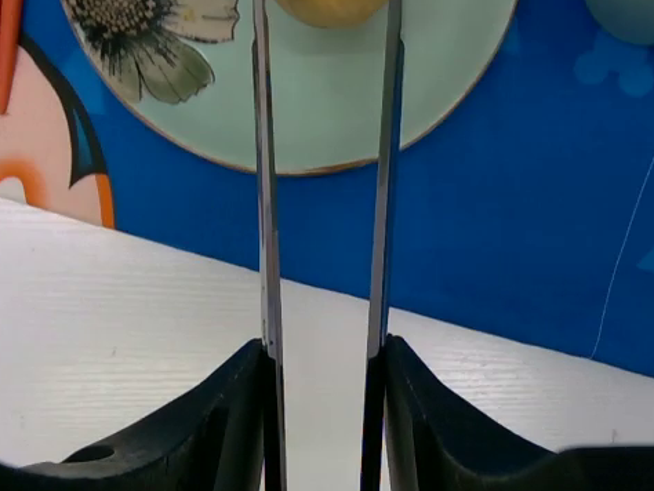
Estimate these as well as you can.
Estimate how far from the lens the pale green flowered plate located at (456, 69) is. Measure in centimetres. 22.7 cm.
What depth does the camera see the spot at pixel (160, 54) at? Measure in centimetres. 24.2 cm.
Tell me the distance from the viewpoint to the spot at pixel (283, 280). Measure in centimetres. 25.8 cm.
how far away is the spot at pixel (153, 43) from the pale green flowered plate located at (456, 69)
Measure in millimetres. 129 mm.
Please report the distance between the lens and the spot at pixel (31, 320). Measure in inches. 10.6 in.
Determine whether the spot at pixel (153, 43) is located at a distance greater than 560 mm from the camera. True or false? False.
